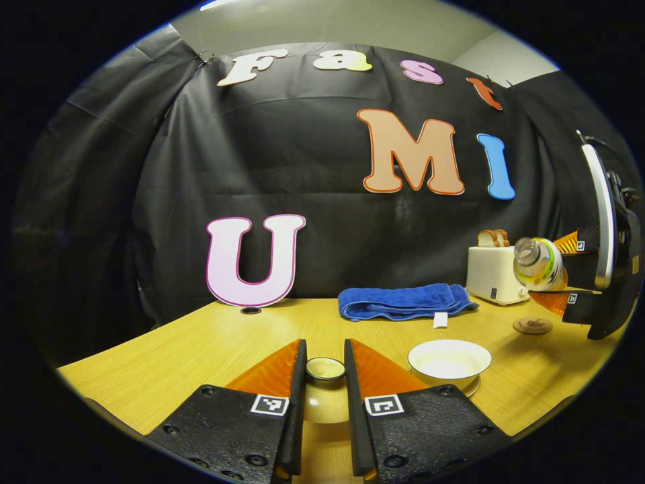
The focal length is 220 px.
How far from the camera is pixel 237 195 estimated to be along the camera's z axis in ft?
2.10

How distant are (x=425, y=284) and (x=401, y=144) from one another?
518 mm

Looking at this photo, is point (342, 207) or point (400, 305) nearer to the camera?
point (400, 305)

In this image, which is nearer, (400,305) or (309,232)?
(400,305)

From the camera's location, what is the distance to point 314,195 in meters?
0.63

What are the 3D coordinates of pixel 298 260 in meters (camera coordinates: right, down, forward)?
(-0.073, 0.064, 0.654)

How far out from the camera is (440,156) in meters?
0.58

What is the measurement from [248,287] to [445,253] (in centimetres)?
62.9

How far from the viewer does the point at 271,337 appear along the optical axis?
35.3 centimetres

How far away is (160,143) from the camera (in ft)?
1.73

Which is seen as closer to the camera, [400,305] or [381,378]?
[381,378]

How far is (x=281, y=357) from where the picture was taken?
0.12m

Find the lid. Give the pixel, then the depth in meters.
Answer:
(326, 369), 0.119 meters

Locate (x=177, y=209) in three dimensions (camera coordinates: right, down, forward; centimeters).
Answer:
(-46.8, -12.2, 57.6)

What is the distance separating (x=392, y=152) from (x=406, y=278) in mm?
450

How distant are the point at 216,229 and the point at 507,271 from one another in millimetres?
852

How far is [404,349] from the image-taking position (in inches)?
11.40

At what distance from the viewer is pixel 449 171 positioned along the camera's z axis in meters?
0.59
